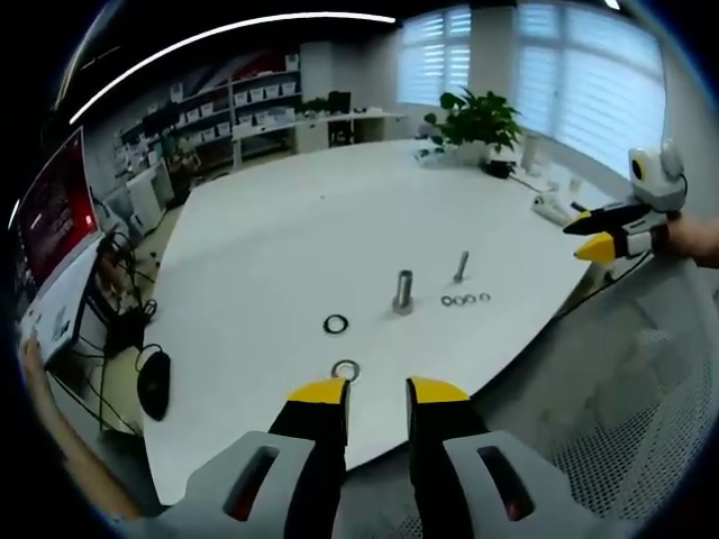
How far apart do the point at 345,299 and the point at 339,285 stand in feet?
0.103

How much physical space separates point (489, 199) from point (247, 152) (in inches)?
198.03

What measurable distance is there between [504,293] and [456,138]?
2.396ft

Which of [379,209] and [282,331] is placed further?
[379,209]

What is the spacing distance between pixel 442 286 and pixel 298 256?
0.879 feet

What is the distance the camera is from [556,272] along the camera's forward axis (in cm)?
40.4

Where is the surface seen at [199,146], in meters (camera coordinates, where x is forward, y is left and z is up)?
(3.392, 3.592, 2.624)

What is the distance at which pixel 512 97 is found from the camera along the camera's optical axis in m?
1.710

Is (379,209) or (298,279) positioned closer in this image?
(298,279)

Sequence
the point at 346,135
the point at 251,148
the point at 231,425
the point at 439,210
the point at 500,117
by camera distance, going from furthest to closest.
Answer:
the point at 251,148 → the point at 346,135 → the point at 500,117 → the point at 439,210 → the point at 231,425

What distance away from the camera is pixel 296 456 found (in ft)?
0.170

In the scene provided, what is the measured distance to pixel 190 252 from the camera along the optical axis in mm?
462

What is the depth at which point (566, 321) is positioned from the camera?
315 mm

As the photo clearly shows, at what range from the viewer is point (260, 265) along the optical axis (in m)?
0.420

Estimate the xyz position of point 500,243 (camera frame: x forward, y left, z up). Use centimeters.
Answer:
(47.4, -28.2, 6.8)

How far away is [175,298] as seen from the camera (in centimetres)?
35.2

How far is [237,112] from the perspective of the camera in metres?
3.422

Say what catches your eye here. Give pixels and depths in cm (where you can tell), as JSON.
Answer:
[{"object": "thick threaded stud", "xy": [404, 292], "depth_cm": 31.7}, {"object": "silver washer", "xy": [345, 370], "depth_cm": 27.6}, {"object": "potted plant", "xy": [484, 124], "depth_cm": 72.8}, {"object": "thinner stud", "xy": [461, 266], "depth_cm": 36.7}, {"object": "red screen", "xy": [51, 208]}, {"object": "white table", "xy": [292, 225], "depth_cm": 52.3}]
